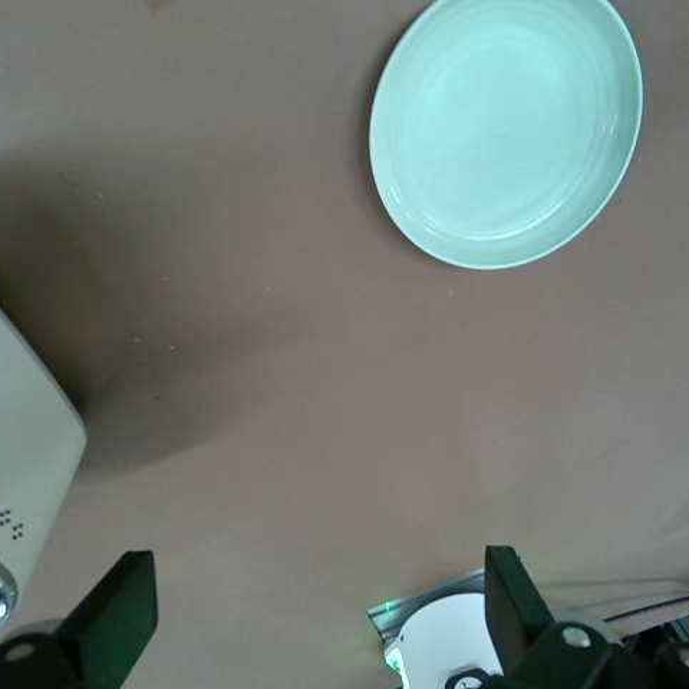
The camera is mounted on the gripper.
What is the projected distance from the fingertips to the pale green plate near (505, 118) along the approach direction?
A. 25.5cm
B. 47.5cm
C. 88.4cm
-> A
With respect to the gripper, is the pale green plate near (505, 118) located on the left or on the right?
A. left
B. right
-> B
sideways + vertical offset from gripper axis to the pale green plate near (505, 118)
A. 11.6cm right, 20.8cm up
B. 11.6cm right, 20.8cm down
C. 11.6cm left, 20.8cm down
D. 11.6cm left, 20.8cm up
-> A
